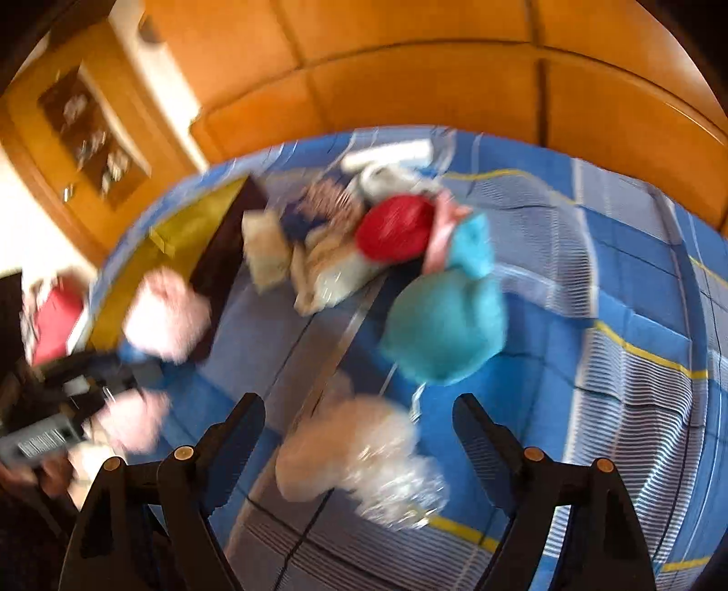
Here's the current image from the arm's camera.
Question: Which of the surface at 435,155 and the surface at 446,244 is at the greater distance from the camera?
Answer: surface at 435,155

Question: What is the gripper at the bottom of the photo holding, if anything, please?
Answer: Nothing.

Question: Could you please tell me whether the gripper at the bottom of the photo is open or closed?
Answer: It is open.

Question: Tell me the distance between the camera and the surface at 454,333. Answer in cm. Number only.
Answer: 11.6

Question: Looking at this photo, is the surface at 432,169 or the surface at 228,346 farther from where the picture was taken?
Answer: surface at 432,169

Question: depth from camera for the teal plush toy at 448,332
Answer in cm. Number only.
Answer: 11.7

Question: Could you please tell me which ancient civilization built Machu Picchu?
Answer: The Inca.

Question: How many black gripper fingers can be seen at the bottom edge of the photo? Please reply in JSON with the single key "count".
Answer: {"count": 2}

